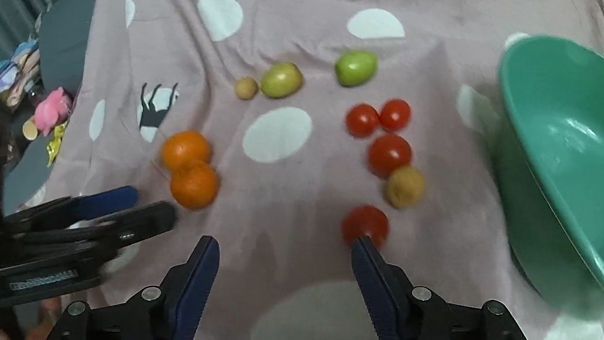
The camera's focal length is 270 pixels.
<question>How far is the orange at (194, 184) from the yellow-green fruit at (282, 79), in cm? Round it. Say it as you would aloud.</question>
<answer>fourteen centimetres</answer>
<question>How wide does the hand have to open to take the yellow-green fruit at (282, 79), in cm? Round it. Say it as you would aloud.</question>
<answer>four centimetres</answer>
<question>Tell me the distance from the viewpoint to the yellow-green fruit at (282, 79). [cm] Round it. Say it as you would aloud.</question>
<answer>twenty-seven centimetres</answer>
